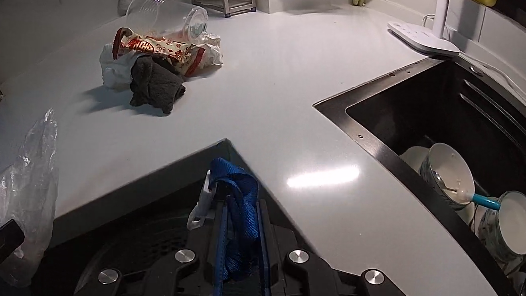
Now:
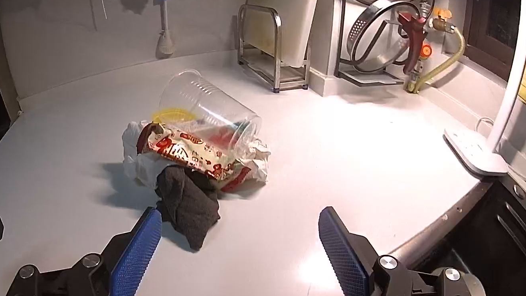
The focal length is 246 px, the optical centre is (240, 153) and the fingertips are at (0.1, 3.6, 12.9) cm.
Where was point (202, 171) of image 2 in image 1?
[166, 55]
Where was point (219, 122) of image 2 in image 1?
[176, 28]
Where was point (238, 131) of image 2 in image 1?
[188, 17]
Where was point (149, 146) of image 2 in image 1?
[122, 46]
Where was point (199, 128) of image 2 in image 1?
[161, 35]
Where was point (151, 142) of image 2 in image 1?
[123, 42]
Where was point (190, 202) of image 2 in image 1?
[158, 77]
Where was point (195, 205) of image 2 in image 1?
[162, 77]
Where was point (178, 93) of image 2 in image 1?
[139, 8]
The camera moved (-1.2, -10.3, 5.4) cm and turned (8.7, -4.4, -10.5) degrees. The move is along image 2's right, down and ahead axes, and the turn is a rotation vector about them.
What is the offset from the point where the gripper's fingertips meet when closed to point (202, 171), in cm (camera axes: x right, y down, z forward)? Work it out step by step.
In image 1: (166, 55)
Lens distortion: too large to triangulate
Depth ≈ 23.2 cm
Right of the camera = (x − centre x) × depth ÷ focal length = (202 − 240) × 23.2 ÷ 246 = -3.6 cm
Down from the camera = (y − centre y) × depth ÷ focal length = (171 − 153) × 23.2 ÷ 246 = 1.7 cm
From the fingertips = (right, down, depth) − fingertips = (-3.6, 1.7, 23.2) − (0.1, 3.6, 12.9) = (-3.7, -1.9, 10.3) cm
Is that point where the fingertips would close? no
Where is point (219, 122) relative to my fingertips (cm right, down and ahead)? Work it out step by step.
In image 1: (176, 28)
Lens distortion: too large to triangulate
Depth ≈ 23.0 cm
Right of the camera = (x − centre x) × depth ÷ focal length = (219 − 240) × 23.0 ÷ 246 = -2.0 cm
Down from the camera = (y − centre y) × depth ÷ focal length = (122 − 153) × 23.0 ÷ 246 = -2.9 cm
From the fingertips = (right, down, depth) − fingertips = (-2.0, -2.9, 23.0) − (0.1, 3.6, 12.9) = (-2.1, -6.5, 10.1) cm
Is that point where the fingertips would close? no
